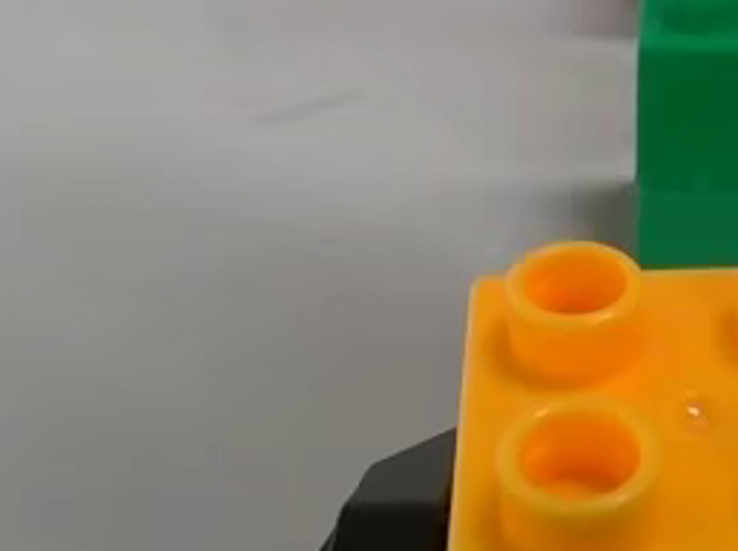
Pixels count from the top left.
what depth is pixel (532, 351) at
0.076m.
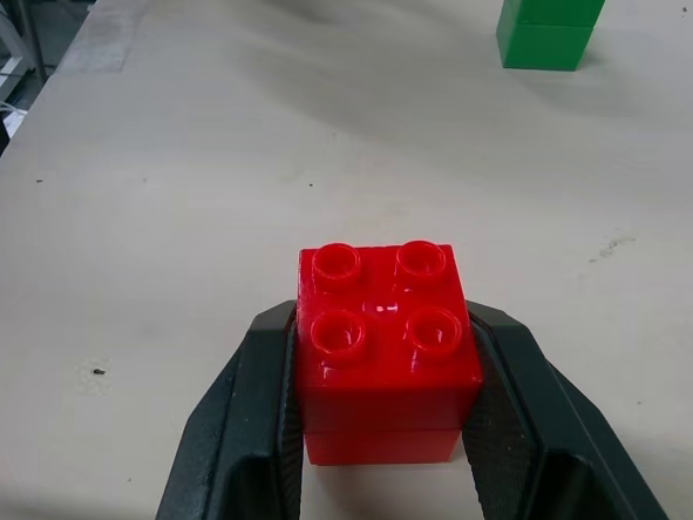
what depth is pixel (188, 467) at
0.059m.
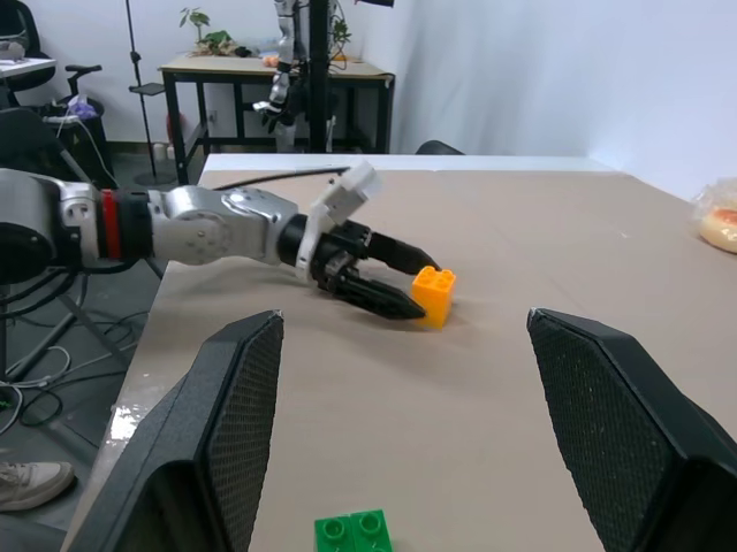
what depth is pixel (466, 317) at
0.394m.
